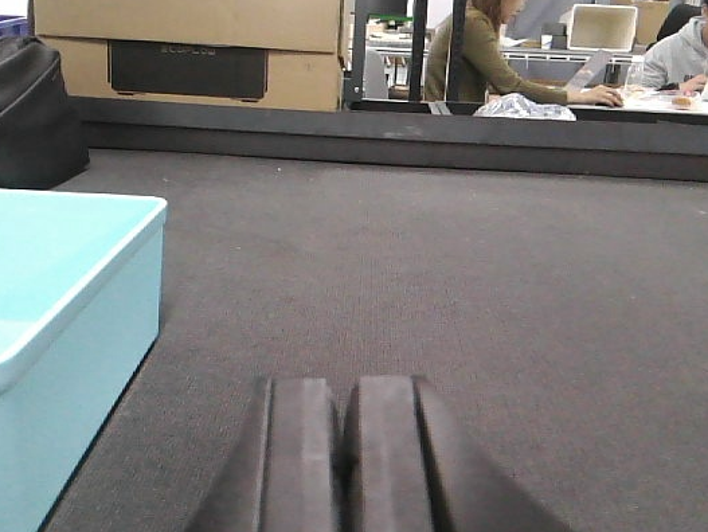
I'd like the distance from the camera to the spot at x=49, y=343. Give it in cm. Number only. 28.4
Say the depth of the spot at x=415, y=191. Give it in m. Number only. 0.905
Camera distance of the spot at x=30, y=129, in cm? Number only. 79.9
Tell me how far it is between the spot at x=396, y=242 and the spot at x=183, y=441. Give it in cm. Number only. 38.2
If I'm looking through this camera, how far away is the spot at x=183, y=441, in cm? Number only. 37.6
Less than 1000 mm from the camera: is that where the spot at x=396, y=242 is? Yes
